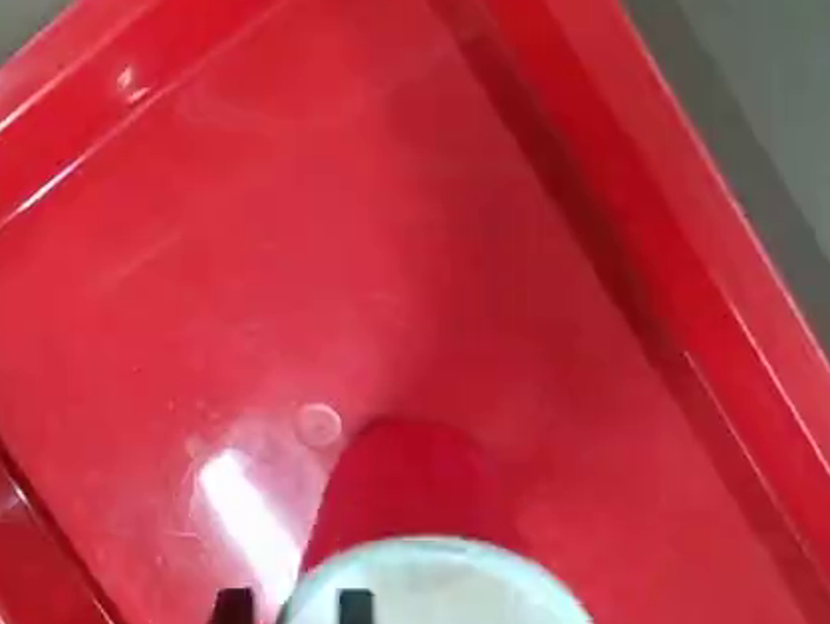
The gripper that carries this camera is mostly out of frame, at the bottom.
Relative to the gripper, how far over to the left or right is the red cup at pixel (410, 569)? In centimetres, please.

Probably 2.2 centimetres right.

